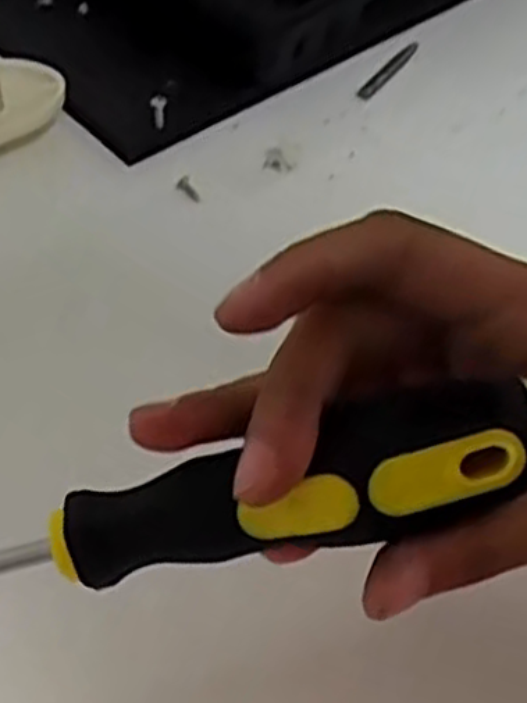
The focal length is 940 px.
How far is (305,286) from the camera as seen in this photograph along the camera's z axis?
0.191 meters

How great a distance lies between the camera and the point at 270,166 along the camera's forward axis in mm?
418

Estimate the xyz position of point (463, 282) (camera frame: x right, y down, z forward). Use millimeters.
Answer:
(40, -13, 205)

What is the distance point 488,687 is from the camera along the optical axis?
26.5 centimetres

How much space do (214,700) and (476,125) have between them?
0.304 meters

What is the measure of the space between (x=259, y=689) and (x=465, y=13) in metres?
0.367

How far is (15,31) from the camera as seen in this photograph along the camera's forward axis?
45.3 centimetres

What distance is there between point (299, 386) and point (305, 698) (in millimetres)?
110

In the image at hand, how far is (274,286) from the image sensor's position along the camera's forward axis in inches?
7.41

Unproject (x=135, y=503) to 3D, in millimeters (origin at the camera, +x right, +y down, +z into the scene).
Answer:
(-28, 34, 203)

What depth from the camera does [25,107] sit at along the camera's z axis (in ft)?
1.329

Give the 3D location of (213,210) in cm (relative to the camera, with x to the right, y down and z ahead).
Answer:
(-2.2, -5.6, 40.1)

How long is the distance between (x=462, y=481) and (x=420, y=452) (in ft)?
0.033

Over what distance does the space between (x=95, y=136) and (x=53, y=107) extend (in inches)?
0.87

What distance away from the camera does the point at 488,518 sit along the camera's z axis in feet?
0.634

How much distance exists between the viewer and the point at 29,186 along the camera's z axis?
0.408m

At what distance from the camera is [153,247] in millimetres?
382
